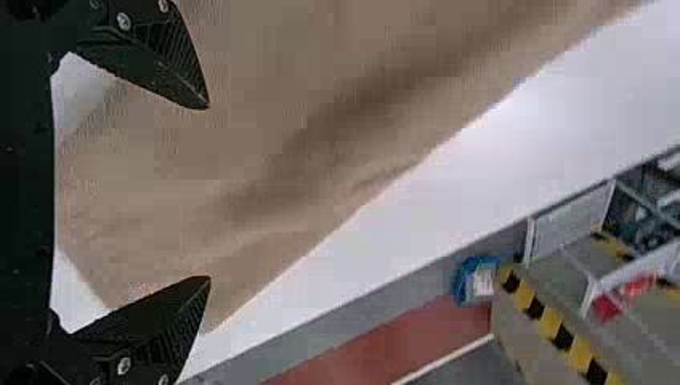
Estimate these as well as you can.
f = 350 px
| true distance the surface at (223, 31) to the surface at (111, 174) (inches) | 5 |
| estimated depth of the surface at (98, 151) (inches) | 9 |
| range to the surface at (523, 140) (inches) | 15 |
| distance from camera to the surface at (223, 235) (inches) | 12 |
